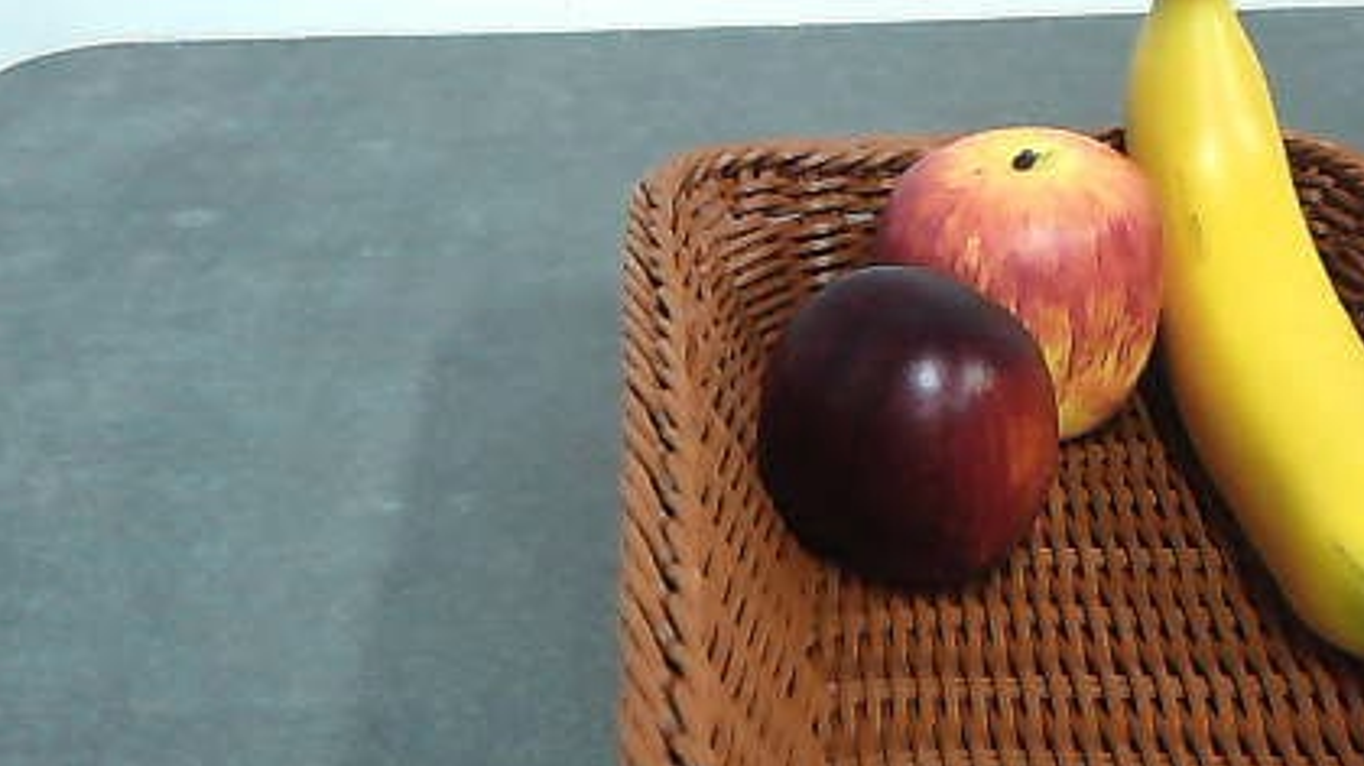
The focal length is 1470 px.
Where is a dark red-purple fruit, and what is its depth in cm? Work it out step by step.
Pixel: (907, 400)
Edge pixels: (909, 267), (909, 582)
Size in the image = 582 - 267 = 315 px
Actual size ≈ 6.6 cm
Depth = focal length * actual size / size in the image = 1470 * 6.6 / 315 = 30.8 cm
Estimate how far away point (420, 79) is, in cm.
66.0
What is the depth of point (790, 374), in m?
0.309
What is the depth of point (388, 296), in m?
0.468
